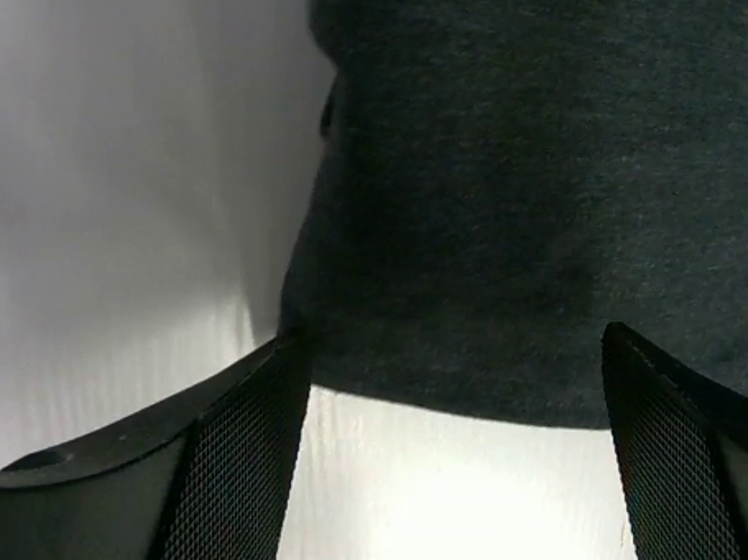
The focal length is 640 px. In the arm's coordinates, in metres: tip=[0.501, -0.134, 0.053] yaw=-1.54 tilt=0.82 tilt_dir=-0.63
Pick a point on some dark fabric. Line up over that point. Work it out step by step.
Dark fabric: at (630, 109)
Spot straight below the gripper: (411, 320)
Gap right in the picture ≈ 0.062 m
Gap up in the picture ≈ 0.053 m
Picture right, in the arm's axes = (cos(yaw), sin(yaw)) = (cos(-1.54), sin(-1.54)) = (0.031, -1.000)
Picture up, in the arm's axes = (-sin(yaw), cos(yaw)) = (1.000, 0.031)
Move = gap right × picture right + gap up × picture up = 0.062 × (0.031, -1.000) + 0.053 × (1.000, 0.031) = (0.055, -0.060) m
Goal = tip + move = (0.501, -0.134) + (0.055, -0.060) = (0.556, -0.194) m
Distance to move = √(0.055² + (-0.060)²) = 0.081 m
Lined up before moving (within 0.02 m)? 0.081 ≥ 0.02, so no
